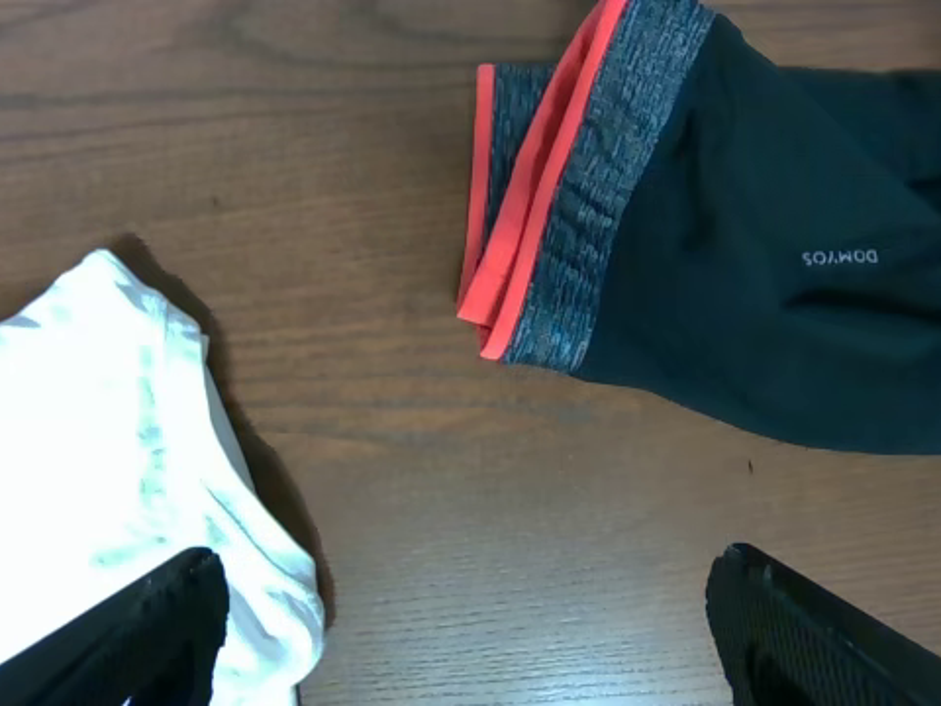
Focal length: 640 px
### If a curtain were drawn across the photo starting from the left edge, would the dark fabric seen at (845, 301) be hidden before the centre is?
no

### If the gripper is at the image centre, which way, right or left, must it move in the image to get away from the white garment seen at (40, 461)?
right

